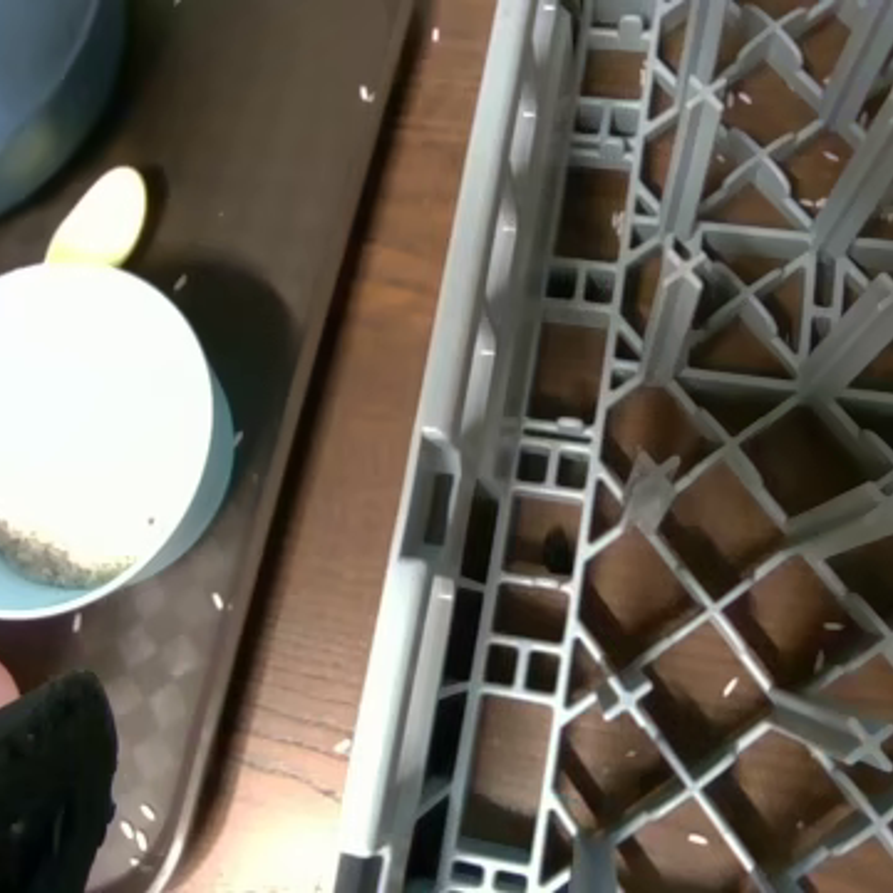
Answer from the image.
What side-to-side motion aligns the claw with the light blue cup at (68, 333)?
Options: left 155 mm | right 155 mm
left 155 mm
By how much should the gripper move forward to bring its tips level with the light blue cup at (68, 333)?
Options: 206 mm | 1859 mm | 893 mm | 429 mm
206 mm
